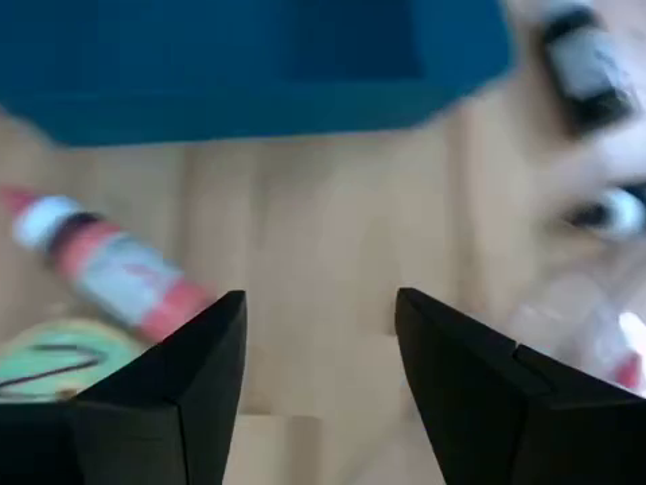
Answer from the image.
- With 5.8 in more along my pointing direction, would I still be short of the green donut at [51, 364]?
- Nope
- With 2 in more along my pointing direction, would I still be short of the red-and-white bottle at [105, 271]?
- Yep
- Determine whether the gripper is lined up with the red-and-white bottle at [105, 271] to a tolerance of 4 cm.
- Nope
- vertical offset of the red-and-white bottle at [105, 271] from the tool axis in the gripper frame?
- Move the gripper 1.0 in down.
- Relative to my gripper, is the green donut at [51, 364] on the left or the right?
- The green donut at [51, 364]? left.
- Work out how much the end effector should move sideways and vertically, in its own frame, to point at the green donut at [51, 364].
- Move 4.5 in left and 2.4 in down.
